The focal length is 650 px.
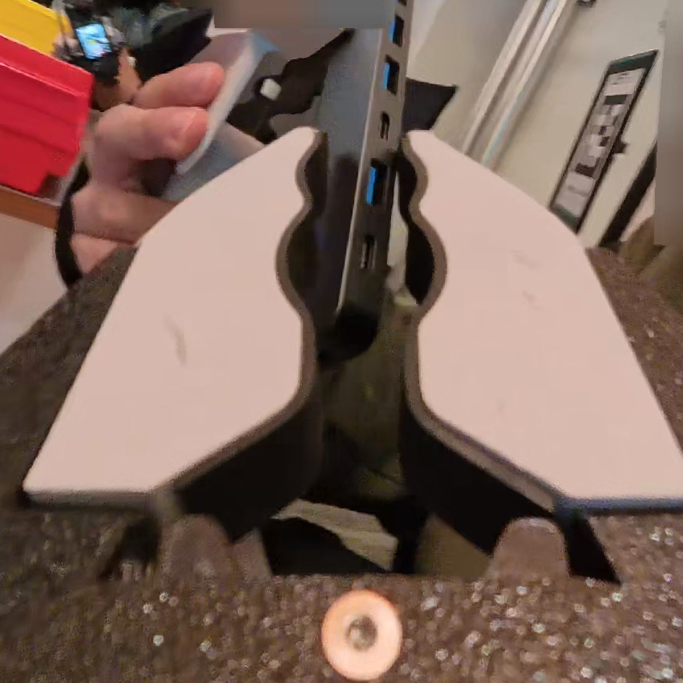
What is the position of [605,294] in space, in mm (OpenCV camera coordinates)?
(35, -7, 85)

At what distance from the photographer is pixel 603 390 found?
7.5cm

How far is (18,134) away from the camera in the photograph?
555 mm

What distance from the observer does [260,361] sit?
0.260 feet

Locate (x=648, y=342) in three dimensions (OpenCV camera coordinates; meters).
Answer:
(0.038, -0.001, 0.080)

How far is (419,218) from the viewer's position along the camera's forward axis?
0.098m

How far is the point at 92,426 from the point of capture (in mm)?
74

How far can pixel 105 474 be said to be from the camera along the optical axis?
7.0 centimetres

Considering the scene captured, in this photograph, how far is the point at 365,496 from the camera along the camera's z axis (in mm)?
434

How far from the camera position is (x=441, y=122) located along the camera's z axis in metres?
4.200

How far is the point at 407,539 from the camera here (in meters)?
0.445

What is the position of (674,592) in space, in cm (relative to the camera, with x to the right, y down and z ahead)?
(2.9, 2.0, 6.1)
